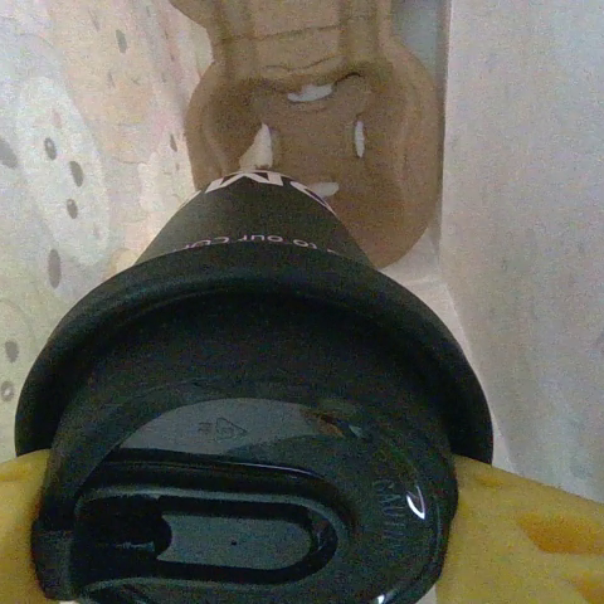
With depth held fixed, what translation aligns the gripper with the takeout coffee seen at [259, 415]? 0.1 centimetres to the right / 2.8 centimetres up
